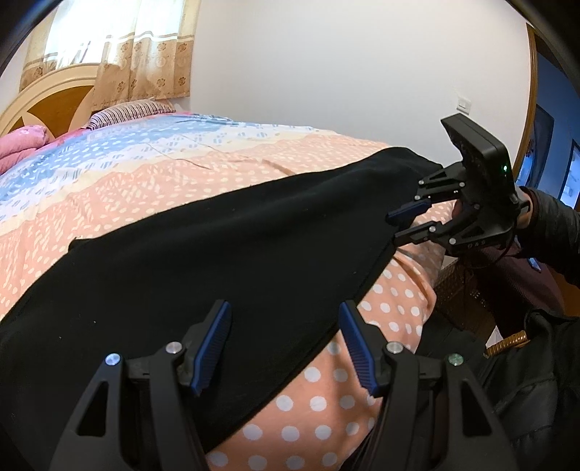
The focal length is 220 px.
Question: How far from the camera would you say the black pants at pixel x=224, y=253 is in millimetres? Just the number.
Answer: 153

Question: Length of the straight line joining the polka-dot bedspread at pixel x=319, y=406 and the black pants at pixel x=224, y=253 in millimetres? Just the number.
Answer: 118

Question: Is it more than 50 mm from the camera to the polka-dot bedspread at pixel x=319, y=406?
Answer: yes

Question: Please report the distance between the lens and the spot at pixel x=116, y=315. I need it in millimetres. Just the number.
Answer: 102

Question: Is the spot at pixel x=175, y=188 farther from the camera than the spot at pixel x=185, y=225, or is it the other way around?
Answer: spot at pixel x=175, y=188

